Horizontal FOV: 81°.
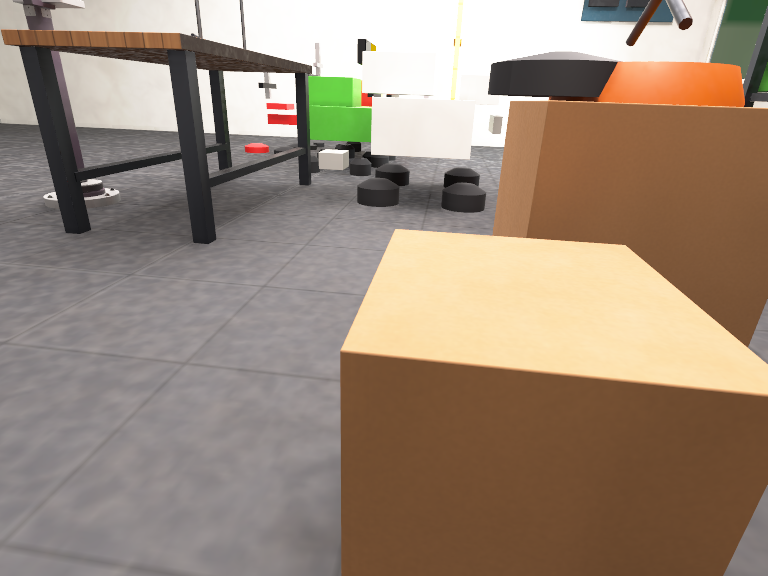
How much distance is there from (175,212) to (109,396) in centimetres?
165.9

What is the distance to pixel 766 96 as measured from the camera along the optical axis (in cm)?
288.8

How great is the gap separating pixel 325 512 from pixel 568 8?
6.884m

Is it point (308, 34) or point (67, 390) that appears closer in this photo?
point (67, 390)

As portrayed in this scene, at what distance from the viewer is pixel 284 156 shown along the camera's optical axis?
2.734m

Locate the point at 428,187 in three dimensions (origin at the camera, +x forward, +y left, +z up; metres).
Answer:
(3.311, -0.328, 0.741)

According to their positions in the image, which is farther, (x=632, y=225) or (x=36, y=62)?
(x=36, y=62)

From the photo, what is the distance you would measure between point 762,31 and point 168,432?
4046 millimetres

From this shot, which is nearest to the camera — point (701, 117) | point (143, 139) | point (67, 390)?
point (701, 117)

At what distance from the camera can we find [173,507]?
2.281ft

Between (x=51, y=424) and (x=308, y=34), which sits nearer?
(x=51, y=424)

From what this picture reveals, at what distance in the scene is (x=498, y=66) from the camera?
4.951ft

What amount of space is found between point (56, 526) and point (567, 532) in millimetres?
710

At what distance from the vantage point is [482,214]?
257.4 cm

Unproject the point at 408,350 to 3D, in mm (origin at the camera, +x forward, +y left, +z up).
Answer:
(338, -18, -47)

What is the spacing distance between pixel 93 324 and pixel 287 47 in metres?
6.310

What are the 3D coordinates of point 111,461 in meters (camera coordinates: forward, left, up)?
(0.777, 0.472, -0.300)

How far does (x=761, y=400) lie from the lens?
0.994 feet

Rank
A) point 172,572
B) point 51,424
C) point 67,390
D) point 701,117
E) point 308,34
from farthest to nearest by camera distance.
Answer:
point 308,34
point 67,390
point 51,424
point 701,117
point 172,572

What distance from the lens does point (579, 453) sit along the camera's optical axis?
34.0 cm

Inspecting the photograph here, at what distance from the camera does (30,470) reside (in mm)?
753

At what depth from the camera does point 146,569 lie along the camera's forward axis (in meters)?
0.604

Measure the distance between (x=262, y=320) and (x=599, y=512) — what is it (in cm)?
106.0
